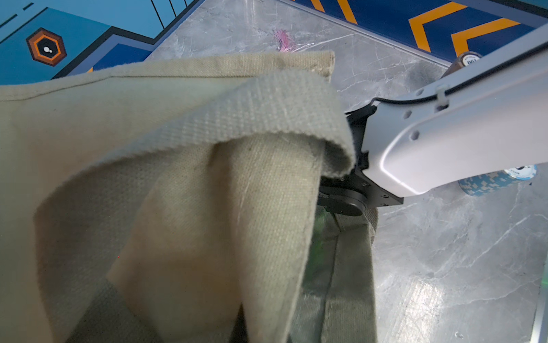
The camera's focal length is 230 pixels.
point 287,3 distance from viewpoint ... 52.7 cm
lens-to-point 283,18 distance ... 50.3 cm
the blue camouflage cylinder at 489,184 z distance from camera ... 32.1 cm
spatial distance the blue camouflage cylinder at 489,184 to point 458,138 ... 25.9 cm
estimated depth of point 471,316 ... 29.5 cm
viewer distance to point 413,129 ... 16.1 cm
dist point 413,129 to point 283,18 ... 44.9 cm
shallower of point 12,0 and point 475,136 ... Point 475,136
